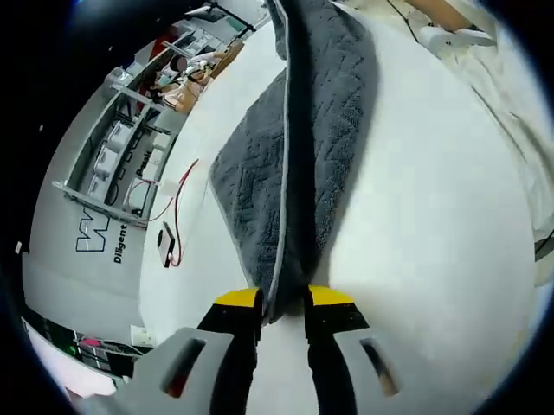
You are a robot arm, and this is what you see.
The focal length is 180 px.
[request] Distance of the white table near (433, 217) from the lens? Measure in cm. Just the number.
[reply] 8.6
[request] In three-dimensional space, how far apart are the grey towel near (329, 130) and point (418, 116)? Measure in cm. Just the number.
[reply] 8.2
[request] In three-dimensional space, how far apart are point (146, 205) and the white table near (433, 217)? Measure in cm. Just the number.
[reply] 238.0
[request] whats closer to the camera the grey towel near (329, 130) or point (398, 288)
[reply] point (398, 288)
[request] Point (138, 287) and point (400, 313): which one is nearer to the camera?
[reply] point (400, 313)
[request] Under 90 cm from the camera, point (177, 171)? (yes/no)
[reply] yes
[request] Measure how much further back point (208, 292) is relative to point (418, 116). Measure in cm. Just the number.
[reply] 11.6
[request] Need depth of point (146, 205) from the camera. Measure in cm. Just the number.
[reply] 175.9
